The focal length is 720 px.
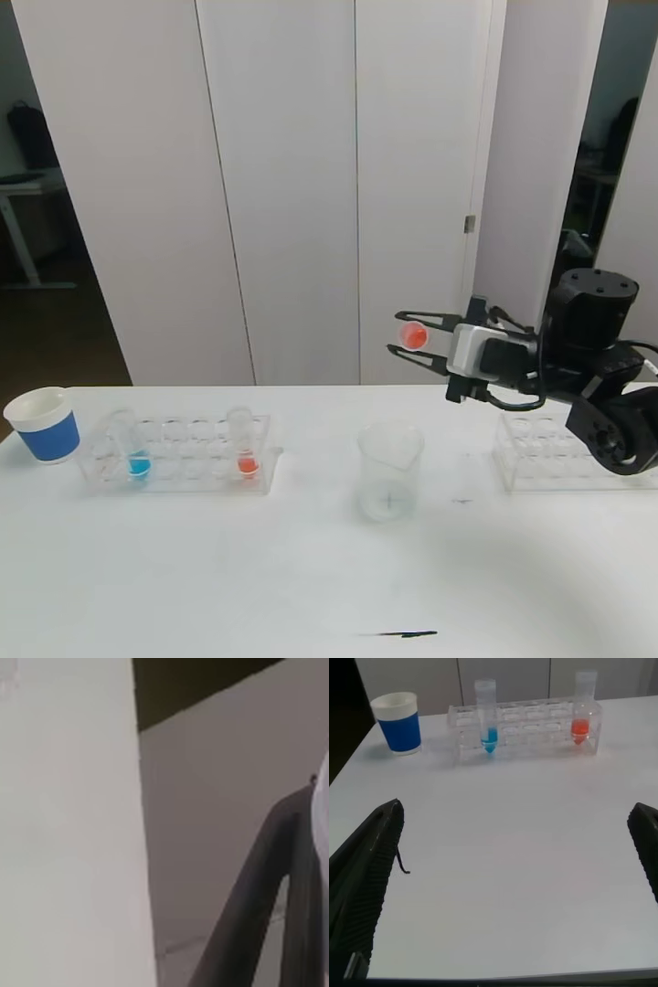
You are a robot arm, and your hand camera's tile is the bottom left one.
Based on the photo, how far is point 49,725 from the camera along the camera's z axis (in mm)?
465

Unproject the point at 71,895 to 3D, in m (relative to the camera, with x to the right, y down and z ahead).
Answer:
(-0.048, 0.040, 0.418)

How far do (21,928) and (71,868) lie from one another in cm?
5.7

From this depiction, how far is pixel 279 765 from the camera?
1.25 m

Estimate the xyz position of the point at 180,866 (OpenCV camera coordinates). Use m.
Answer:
(0.033, 0.080, 1.337)

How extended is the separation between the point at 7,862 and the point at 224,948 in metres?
0.31

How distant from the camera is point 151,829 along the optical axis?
4.512ft

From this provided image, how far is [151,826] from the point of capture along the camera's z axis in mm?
1375

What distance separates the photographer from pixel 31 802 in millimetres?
424

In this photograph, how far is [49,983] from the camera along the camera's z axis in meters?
0.38

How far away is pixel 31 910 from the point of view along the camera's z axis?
390 mm

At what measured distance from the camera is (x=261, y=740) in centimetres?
127.0

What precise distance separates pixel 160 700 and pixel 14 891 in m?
2.13

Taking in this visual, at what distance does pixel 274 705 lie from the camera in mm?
1263

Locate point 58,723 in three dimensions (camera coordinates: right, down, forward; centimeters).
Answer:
(-6.1, -6.0, 47.1)
